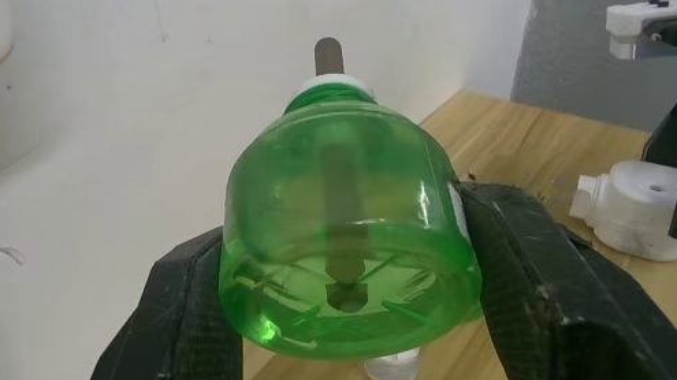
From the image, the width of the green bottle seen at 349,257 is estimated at 4.0 centimeters.
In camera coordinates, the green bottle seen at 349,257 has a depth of 8.1 centimeters.
